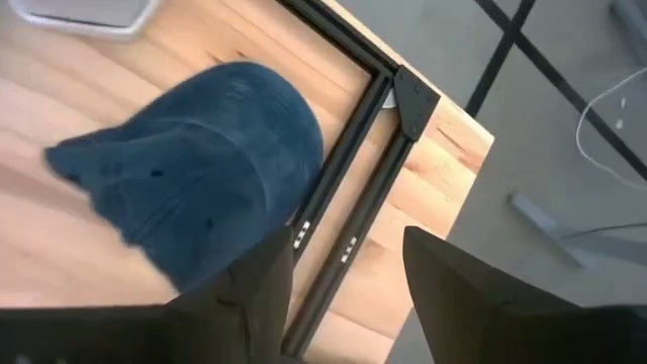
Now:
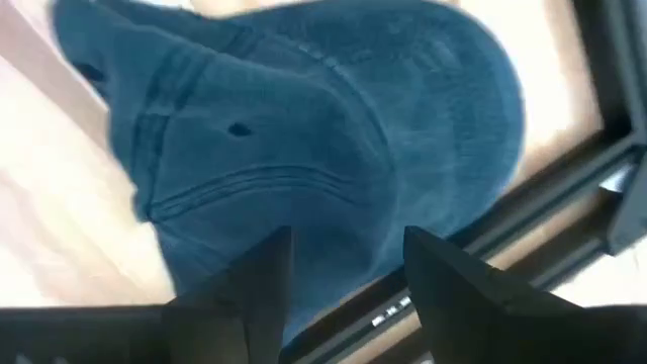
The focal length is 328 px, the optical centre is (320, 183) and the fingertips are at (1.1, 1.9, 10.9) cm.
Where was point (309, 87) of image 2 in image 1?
[173, 136]
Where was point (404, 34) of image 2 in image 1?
[218, 87]
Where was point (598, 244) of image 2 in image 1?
[404, 137]
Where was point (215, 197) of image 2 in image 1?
[166, 215]
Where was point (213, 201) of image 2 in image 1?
[166, 218]
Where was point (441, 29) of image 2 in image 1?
[236, 76]
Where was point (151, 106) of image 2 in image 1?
[106, 181]
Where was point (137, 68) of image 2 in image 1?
[91, 164]
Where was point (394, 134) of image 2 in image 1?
[234, 137]
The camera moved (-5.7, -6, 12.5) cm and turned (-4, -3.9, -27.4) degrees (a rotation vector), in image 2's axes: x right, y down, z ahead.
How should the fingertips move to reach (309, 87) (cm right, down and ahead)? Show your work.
In image 1: (173, 136)
Lens distortion: small
Corrected for the turn = (173, 136) rotated by (4, 3.9, 27.4) degrees = (239, 57)
Parallax in x = 239 - 309 = -70 px
Pixels from centre = 239 - 320 = -81 px
Depth = (focal length * move right - pixels from centre * move ahead) / parallax = (328 * (-5.7) - (-81) * 12.5) / (-70) = (-1869.6 - (-1012.5)) / (-70) = -857.1 / (-70) = 12.2 cm
Right of the camera = (x - centre x) * depth / focal length = (309 - 320) * 12.2 / 328 = -0.4 cm
Down from the camera = (y - centre y) * depth / focal length = (87 - 183) * 12.2 / 328 = -3.6 cm
Offset = (right, down, depth) - fingertips = (-0.4, -3.6, 12.2) - (1.1, 1.9, 10.9) = (-1.5, -5.5, 1.3) cm
Between the fingers? no
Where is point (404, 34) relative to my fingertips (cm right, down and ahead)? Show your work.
In image 1: (218, 87)
Lens distortion: small
Corrected for the turn = (218, 87) rotated by (4, 3.9, 27.4) degrees = (300, 32)
Parallax in x = 300 - 404 = -104 px
Pixels from centre = 300 - 320 = -20 px
Depth = (focal length * move right - pixels from centre * move ahead) / parallax = (328 * (-5.7) - (-20) * 12.5) / (-104) = (-1869.6 - (-250)) / (-104) = -1619.6 / (-104) = 15.6 cm
Right of the camera = (x - centre x) * depth / focal length = (404 - 320) * 15.6 / 328 = 4.0 cm
Down from the camera = (y - centre y) * depth / focal length = (34 - 183) * 15.6 / 328 = -7.1 cm
Offset = (right, down, depth) - fingertips = (4.0, -7.1, 15.6) - (1.1, 1.9, 10.9) = (2.9, -9.0, 4.7) cm
Between the fingers? no
